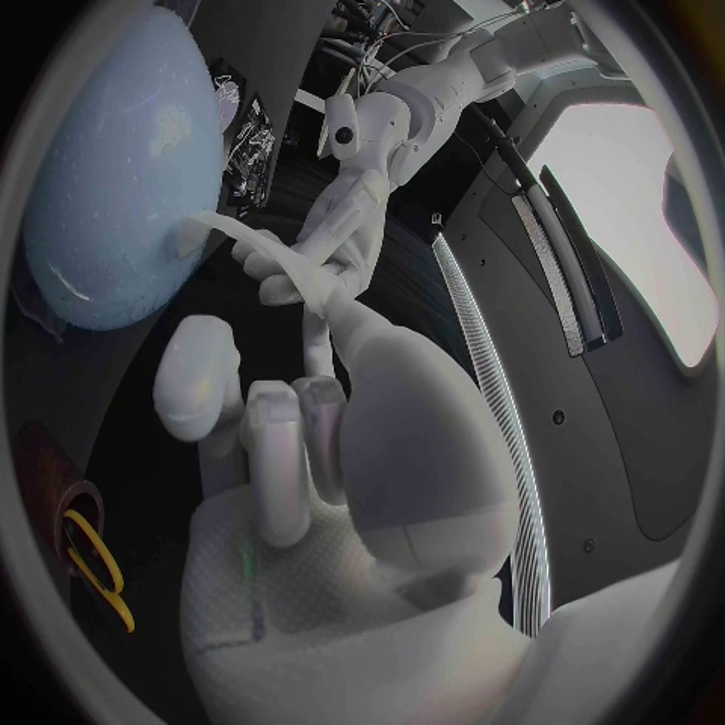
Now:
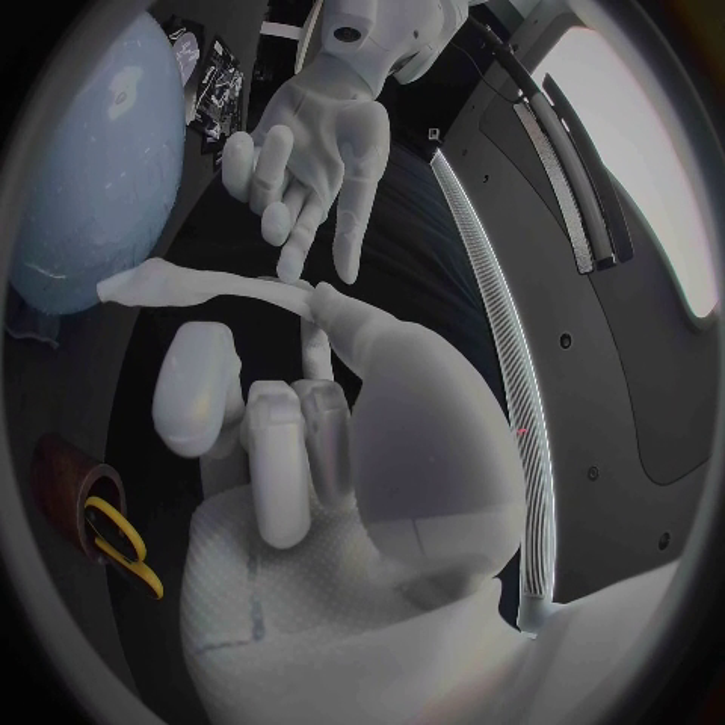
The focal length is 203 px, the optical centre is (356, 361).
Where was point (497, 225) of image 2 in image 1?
[493, 307]
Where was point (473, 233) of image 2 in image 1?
[469, 314]
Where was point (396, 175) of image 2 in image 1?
[400, 256]
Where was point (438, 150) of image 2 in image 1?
[440, 234]
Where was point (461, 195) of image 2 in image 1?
[459, 278]
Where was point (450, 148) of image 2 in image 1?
[451, 233]
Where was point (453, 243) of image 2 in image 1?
[450, 324]
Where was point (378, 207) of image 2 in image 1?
[381, 285]
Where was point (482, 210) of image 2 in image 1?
[479, 293]
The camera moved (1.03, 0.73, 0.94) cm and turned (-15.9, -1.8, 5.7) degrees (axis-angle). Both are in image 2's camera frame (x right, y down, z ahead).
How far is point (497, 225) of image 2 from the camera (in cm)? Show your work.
Same point in image 1: (493, 307)
Lens distortion: too large to triangulate
Depth ~ 145.1 cm
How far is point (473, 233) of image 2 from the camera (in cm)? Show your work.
Same point in image 1: (469, 314)
Lens distortion: too large to triangulate
Depth ~ 164.5 cm
